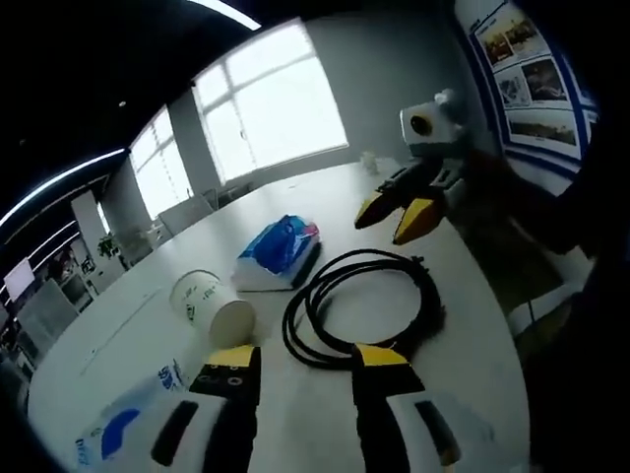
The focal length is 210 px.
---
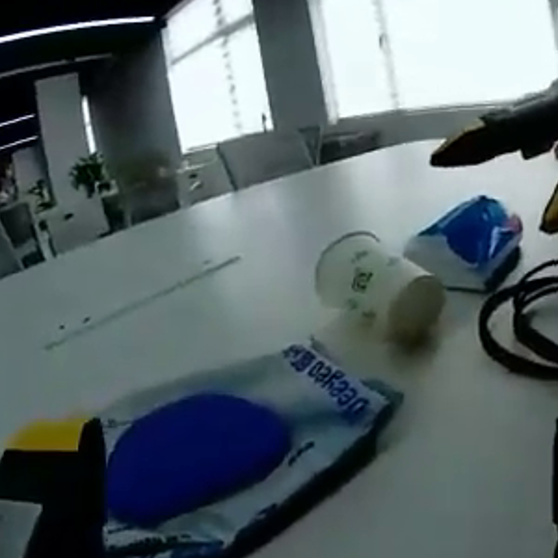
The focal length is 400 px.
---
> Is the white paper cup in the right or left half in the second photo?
right
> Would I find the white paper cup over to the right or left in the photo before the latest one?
left
